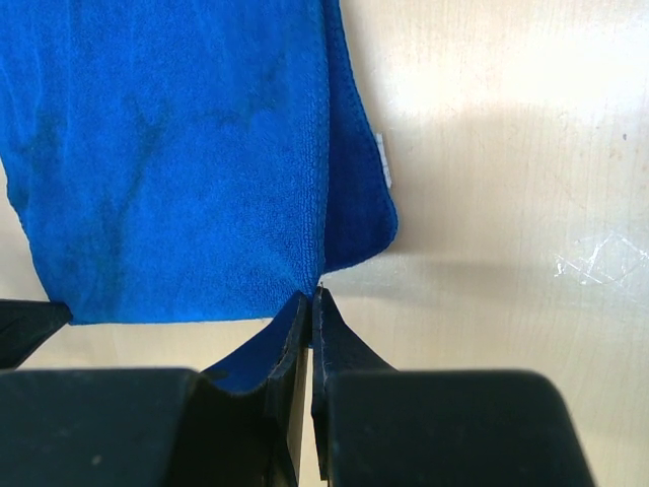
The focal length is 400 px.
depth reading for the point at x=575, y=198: 15 cm.
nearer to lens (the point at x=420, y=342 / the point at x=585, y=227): The point at x=585, y=227.
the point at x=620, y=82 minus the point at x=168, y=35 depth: -6 cm.
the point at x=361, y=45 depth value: 17 cm.
